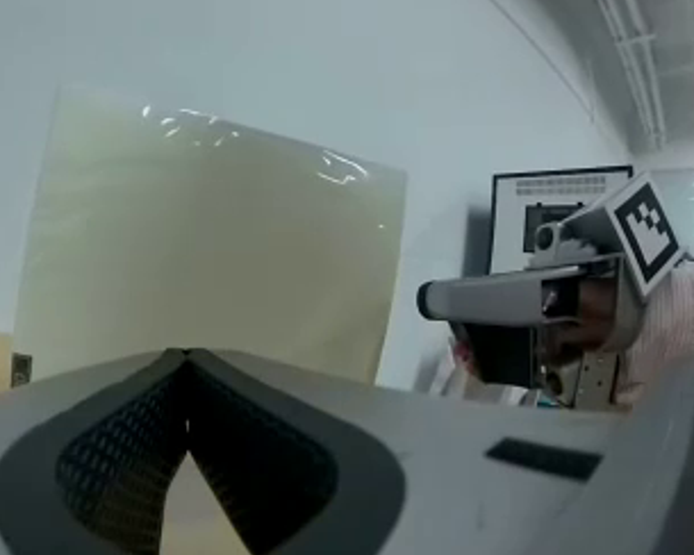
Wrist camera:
depth of the surface at (269, 64)
(Unit: inches)
25.8
Please compute the straight-line distance between the surface at (472, 37) and the surface at (174, 199). (Unit: inches)
62.6
how far is the surface at (269, 64) from the surface at (353, 32) in real life
(Unit: inches)
12.7
Please report the distance between the lens and the surface at (174, 199). (Unit: inches)
5.9
What distance separates the surface at (472, 37) from the camera in inches?
50.4
